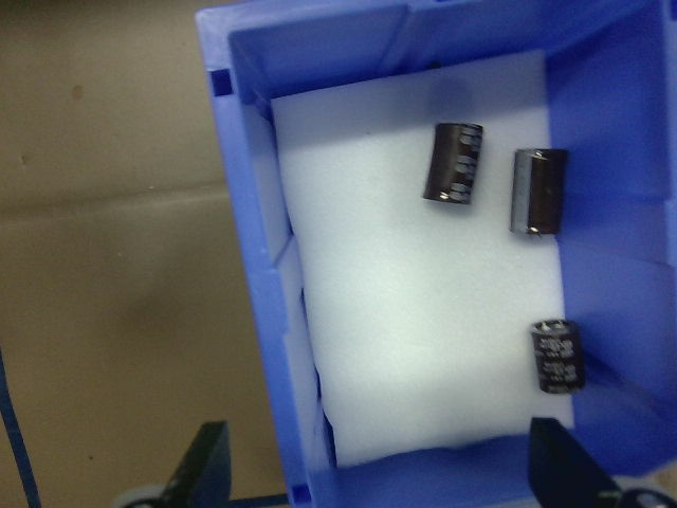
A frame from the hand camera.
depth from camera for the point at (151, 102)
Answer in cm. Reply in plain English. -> The camera is separated from the point at (151, 102) by 30.1 centimetres.
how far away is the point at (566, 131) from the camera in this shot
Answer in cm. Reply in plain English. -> Measured from the camera, the point at (566, 131) is 27.3 centimetres away.
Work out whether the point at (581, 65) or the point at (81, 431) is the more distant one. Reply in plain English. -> From the camera's viewpoint, the farther of the point at (581, 65) and the point at (81, 431) is the point at (81, 431).
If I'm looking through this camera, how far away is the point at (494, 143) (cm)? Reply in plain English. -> Relative to the camera, the point at (494, 143) sits at a depth of 28.9 centimetres.
